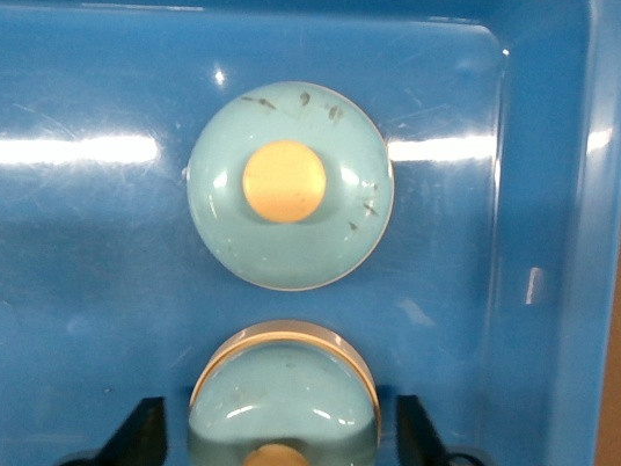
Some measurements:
farther one between the pot lid seen at (290,184) and point (425,31) ... Point (425,31).
viewer distance to point (74,272) ... 15.5 centimetres.
estimated depth of point (103,15) ... 14.8 centimetres.
distance between the pot lid seen at (290,184) and point (517,70) ... 8.9 centimetres.
measured depth of point (517,70) ... 14.3 centimetres.
